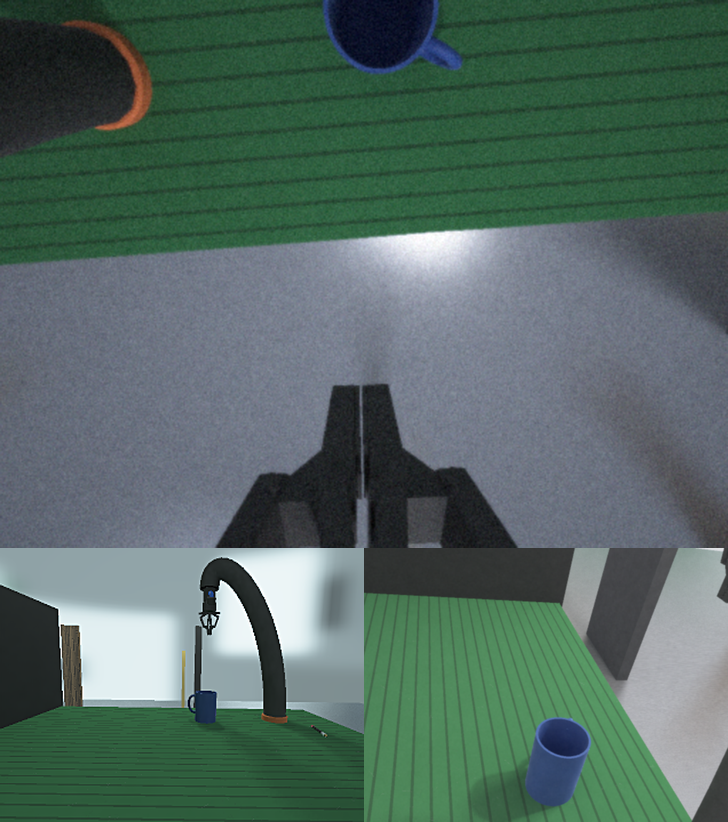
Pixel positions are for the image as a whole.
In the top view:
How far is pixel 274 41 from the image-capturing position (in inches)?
14.44

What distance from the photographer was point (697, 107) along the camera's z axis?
39.3 centimetres

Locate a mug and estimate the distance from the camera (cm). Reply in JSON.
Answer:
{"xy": [387, 33], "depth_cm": 36.0}

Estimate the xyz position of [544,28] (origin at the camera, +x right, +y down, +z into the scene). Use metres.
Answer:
(0.167, -0.224, 0.362)

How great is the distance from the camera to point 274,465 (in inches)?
70.77

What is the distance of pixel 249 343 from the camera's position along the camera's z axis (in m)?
1.488

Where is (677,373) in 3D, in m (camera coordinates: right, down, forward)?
(1.238, 0.390, 1.556)

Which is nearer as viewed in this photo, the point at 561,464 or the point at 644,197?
the point at 644,197

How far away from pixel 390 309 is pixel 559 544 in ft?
5.647

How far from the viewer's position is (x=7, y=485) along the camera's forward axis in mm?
1858

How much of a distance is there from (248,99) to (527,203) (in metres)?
0.314

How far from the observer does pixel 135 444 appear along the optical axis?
173.4 centimetres

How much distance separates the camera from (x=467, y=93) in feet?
1.268

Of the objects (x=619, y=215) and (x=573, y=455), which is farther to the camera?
(x=573, y=455)

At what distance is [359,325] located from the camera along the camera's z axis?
1451 mm

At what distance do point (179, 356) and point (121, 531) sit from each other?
1244 millimetres

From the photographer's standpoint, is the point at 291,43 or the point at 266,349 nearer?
the point at 291,43

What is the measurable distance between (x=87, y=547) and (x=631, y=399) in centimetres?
276.3
